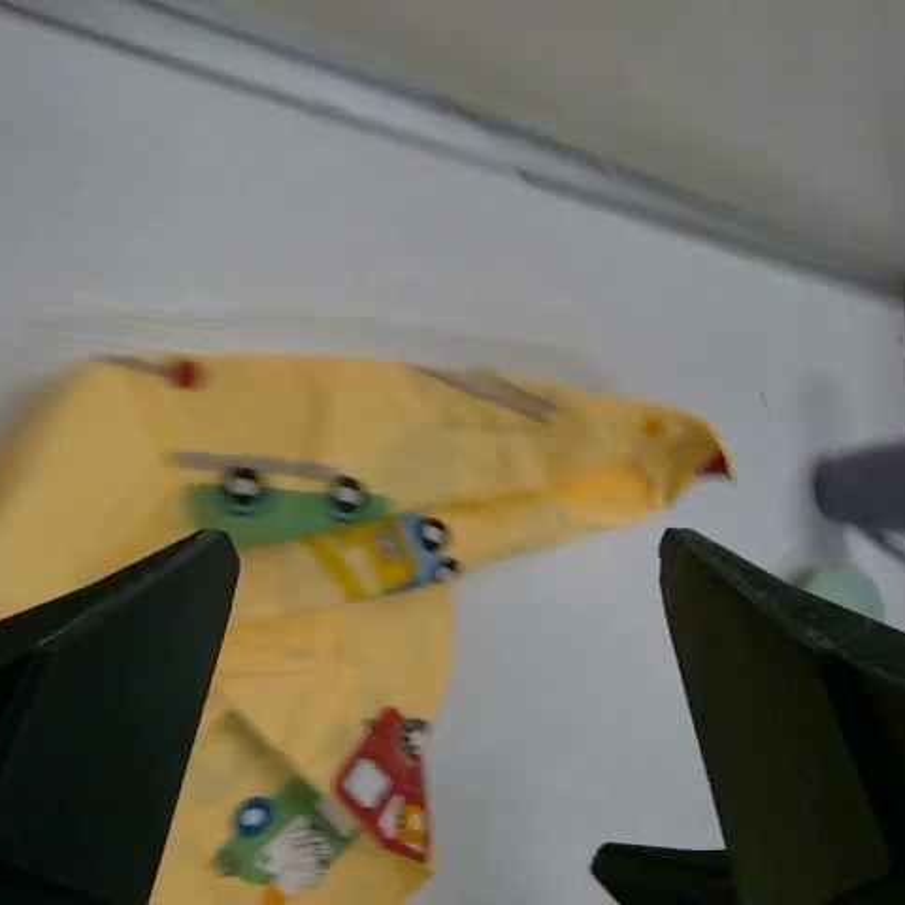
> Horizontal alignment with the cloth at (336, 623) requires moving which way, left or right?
Left, that's it.
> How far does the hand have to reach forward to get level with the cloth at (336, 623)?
7.8cm in the pointing direction.
